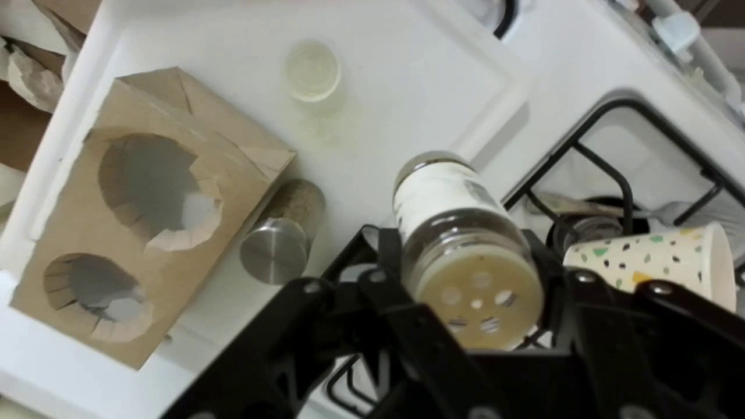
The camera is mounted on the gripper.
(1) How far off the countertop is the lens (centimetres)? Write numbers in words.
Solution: thirty-three centimetres
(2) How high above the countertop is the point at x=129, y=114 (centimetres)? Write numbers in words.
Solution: eight centimetres
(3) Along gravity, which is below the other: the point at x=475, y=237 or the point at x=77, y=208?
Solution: the point at x=77, y=208
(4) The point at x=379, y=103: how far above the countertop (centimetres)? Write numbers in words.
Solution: zero centimetres
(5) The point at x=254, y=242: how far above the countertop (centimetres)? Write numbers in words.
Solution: nine centimetres
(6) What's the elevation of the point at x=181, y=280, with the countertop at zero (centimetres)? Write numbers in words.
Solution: eight centimetres
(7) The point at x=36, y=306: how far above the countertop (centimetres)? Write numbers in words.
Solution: eight centimetres
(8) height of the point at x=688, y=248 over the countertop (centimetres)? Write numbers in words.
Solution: five centimetres
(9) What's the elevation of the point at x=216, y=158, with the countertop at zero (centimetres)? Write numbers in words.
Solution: eight centimetres
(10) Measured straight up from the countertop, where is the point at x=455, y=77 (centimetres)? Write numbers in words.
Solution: zero centimetres
